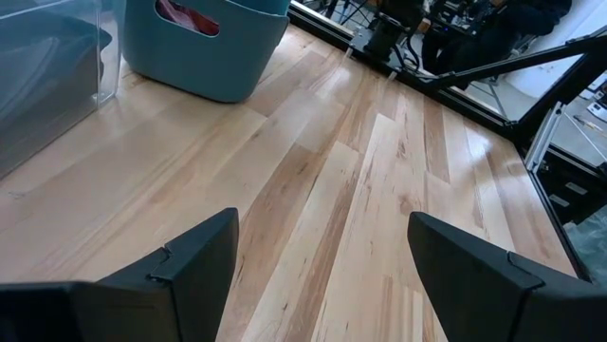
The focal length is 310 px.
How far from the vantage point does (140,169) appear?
0.264 m

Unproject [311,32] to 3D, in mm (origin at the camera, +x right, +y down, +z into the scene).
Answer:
(13, -320, 693)

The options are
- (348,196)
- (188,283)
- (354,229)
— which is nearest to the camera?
(188,283)

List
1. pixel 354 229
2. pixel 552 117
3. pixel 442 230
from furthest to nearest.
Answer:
pixel 552 117, pixel 354 229, pixel 442 230

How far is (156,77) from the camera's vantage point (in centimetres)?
35.3

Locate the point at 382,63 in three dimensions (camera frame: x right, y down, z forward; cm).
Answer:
(16.8, -24.3, 66.9)

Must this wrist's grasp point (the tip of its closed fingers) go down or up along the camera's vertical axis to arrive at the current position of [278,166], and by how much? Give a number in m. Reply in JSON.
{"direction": "up", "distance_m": 0.027}

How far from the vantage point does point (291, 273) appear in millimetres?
249

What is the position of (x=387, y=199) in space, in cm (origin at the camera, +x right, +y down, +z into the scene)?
(9.7, 2.9, 36.7)

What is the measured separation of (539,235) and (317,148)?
353 millimetres

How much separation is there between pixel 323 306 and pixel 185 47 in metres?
0.290

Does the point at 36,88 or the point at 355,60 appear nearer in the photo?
the point at 36,88

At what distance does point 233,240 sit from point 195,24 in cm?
30.3

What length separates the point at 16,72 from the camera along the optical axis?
0.619 feet

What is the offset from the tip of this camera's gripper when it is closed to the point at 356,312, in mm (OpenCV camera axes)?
(30, 91, 136)

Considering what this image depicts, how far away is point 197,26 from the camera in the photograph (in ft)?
1.062

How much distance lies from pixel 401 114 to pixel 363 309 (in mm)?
404

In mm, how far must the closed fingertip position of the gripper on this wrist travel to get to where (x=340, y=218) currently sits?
207

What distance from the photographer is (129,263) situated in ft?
0.679

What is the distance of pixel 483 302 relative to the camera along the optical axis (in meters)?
0.071

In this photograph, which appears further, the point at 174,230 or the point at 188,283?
the point at 174,230

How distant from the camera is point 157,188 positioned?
0.845 feet

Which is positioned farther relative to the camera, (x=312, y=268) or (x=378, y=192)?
(x=378, y=192)

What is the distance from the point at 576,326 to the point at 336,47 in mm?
706

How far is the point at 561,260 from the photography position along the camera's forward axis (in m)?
0.415

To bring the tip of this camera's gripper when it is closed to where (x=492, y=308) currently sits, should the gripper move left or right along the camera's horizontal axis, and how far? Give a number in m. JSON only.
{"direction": "right", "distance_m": 0.032}

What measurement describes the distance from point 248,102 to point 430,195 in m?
0.270
